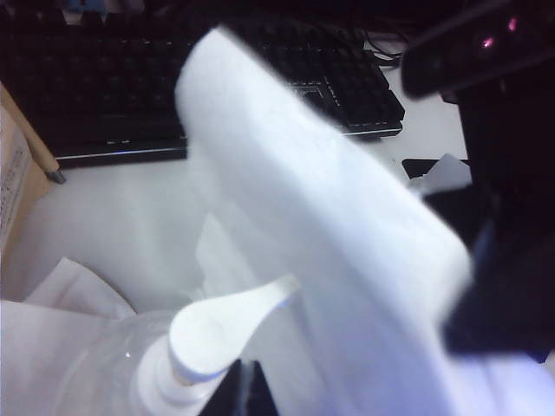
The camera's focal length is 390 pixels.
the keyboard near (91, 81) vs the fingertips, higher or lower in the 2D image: higher
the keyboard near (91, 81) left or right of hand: left
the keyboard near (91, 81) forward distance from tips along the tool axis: 245 millimetres
